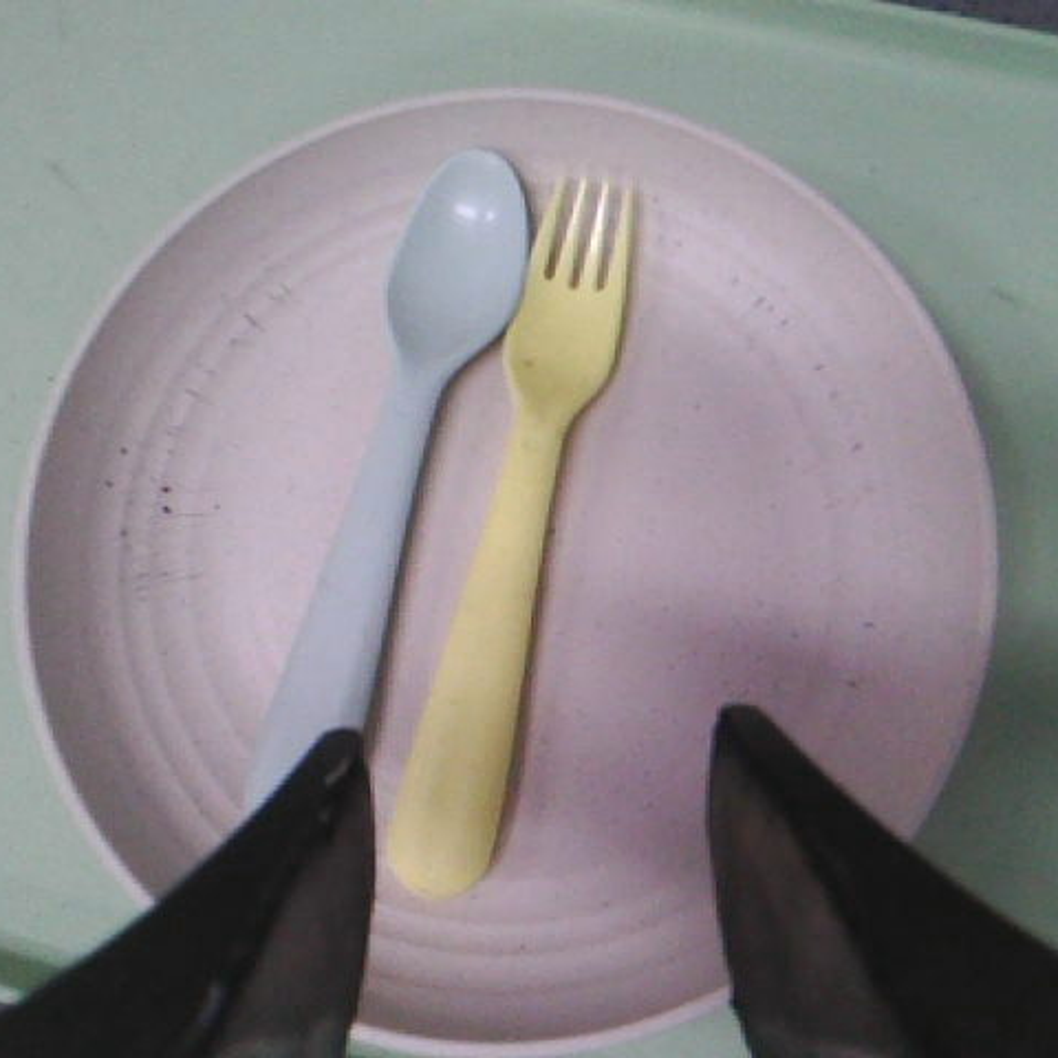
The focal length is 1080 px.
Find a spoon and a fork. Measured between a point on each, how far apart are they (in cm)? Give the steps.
Spoon: at (461, 258), depth ≈ 26.0 cm
Fork: at (565, 331), depth ≈ 25.7 cm
Gap in the image plane ≈ 3.1 cm
Depth gap = 26.0 − 25.7 = 0.3 cm
Distance = √(gap in the image plane² + depth gap²) = √(3.1² + 0.3²) = 3.1 cm
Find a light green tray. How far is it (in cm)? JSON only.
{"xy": [1050, 186], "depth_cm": 26.0}
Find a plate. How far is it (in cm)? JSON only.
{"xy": [774, 512], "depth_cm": 24.6}
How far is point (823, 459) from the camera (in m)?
0.25
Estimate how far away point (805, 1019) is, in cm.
8.5
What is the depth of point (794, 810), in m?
0.09
